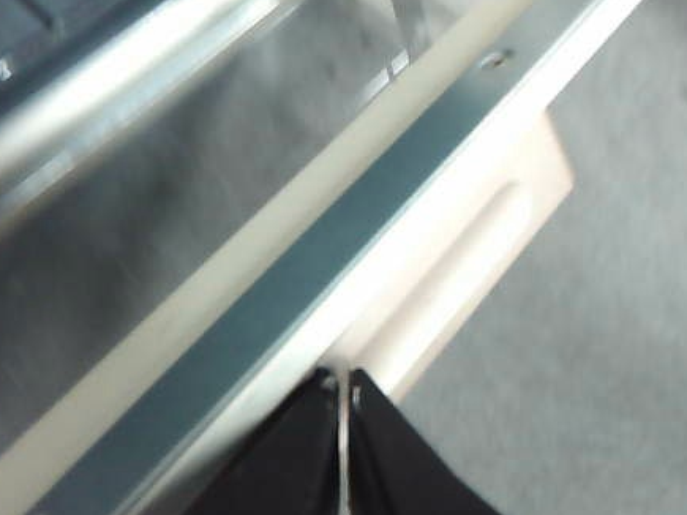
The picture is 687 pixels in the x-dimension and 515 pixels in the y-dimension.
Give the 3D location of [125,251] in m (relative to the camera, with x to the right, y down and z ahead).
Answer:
(-0.084, -0.002, 0.278)

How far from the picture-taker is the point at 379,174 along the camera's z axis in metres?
0.129

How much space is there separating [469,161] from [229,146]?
19.0 centimetres

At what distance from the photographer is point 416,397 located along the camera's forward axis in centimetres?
28.7

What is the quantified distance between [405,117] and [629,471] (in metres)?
0.215

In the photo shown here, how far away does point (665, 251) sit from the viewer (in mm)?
331

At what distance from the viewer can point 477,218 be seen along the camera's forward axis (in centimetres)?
15.6

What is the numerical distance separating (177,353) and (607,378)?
0.230m

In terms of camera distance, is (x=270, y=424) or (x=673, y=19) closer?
(x=270, y=424)

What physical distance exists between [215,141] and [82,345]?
0.317 ft

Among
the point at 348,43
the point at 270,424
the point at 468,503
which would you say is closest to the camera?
the point at 468,503

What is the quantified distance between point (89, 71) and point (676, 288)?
269mm

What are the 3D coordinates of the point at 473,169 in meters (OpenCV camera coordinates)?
(0.023, -0.015, 0.126)

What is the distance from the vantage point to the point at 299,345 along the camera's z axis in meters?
0.111

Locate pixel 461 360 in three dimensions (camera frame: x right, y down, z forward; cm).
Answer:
(4.8, 4.2, 29.6)

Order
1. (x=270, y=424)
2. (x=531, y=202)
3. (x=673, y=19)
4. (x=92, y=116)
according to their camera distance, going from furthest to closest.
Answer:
(x=673, y=19), (x=92, y=116), (x=531, y=202), (x=270, y=424)

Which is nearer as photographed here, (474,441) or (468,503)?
(468,503)

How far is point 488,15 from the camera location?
16.4cm

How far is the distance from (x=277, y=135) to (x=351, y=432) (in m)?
0.220

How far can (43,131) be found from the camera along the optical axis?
0.275 meters

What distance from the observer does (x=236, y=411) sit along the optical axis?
0.349 feet

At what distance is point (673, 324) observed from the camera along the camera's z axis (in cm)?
32.1

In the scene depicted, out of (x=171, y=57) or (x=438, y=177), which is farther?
(x=171, y=57)
